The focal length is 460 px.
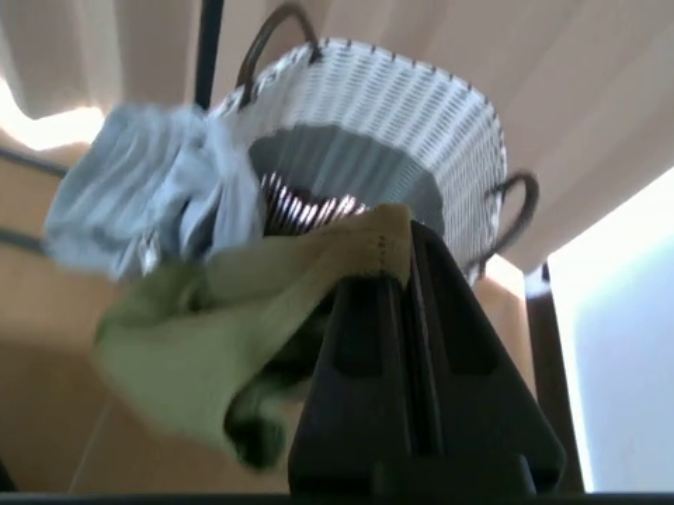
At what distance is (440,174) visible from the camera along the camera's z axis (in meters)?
0.74

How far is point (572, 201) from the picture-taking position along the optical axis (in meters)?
0.93

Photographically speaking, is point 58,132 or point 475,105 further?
point 58,132

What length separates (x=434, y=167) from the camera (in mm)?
750

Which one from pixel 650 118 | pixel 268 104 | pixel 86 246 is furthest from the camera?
pixel 650 118

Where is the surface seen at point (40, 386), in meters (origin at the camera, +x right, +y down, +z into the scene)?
(-0.427, 0.194, 0.679)

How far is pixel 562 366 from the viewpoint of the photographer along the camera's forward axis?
3.124 ft

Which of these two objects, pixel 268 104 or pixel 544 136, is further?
pixel 544 136

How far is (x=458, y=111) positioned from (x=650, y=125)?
1.198 feet

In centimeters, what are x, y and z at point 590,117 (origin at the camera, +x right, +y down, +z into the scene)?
(45.2, -24.2, 78.6)

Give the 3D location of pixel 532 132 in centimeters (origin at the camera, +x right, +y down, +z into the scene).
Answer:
(37.5, -22.9, 85.2)

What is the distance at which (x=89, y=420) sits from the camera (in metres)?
0.68

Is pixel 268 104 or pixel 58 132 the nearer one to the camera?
pixel 268 104

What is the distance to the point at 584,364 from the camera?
90.0cm

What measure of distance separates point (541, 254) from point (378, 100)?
0.60 meters

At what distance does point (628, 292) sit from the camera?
0.84 m

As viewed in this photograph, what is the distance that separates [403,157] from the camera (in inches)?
30.21

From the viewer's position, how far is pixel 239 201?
40.1 centimetres

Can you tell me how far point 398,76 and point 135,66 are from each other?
45.6 centimetres

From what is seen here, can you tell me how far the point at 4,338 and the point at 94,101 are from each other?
0.43 m

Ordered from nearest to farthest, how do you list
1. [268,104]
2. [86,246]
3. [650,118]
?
[86,246] → [268,104] → [650,118]

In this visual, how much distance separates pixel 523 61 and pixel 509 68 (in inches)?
0.96

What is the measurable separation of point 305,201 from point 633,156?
610 mm
